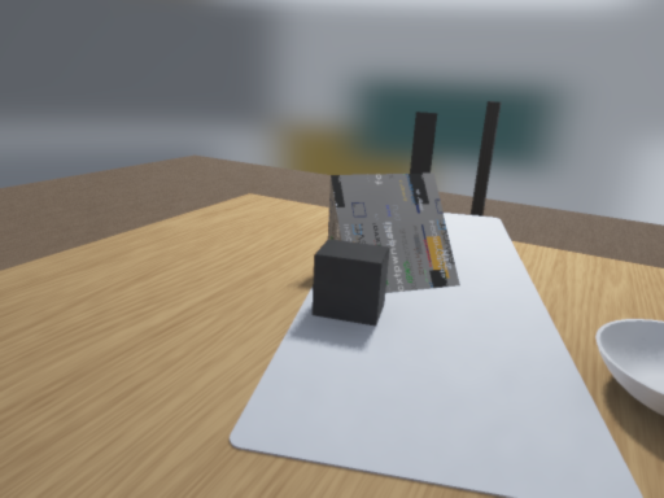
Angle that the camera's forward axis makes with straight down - 70°
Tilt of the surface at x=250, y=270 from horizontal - 0°
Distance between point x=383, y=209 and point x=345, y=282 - 0.15 m
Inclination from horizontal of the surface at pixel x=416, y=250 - 52°
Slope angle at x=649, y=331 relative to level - 60°
